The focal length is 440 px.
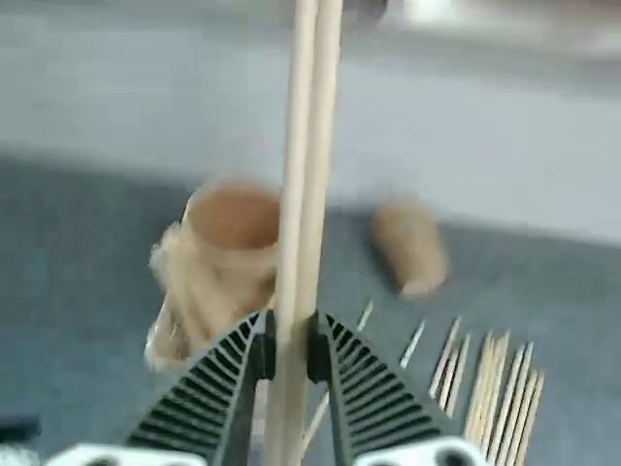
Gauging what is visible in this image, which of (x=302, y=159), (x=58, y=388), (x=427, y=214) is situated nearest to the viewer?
(x=302, y=159)

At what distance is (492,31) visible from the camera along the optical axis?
0.370 m

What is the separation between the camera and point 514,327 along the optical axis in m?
0.465

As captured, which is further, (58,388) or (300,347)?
(58,388)

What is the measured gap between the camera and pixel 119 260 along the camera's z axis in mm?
482

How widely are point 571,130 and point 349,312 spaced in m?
0.288

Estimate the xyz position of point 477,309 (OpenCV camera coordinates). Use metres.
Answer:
(0.168, 0.082, 0.477)

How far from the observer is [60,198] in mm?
534

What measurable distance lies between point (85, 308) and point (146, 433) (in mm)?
415

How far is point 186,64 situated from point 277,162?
142 mm

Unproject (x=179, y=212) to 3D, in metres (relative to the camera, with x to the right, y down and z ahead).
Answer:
(-0.174, -0.026, 0.534)

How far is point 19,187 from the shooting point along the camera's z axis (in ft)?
1.771

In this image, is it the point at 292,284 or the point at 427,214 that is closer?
the point at 292,284

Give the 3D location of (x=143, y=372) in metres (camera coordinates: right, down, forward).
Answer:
(-0.165, 0.127, 0.402)

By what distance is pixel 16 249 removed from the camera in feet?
1.572

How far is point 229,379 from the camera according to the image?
0.326 ft

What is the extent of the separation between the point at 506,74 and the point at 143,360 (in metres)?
0.431

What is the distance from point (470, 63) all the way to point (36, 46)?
17.37 inches

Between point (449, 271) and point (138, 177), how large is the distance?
408 millimetres

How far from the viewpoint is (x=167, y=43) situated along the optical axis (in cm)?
43.5

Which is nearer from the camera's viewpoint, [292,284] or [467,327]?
[292,284]

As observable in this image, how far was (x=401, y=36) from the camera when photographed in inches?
15.76

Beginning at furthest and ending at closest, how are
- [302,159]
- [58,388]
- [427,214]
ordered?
[427,214] > [58,388] > [302,159]
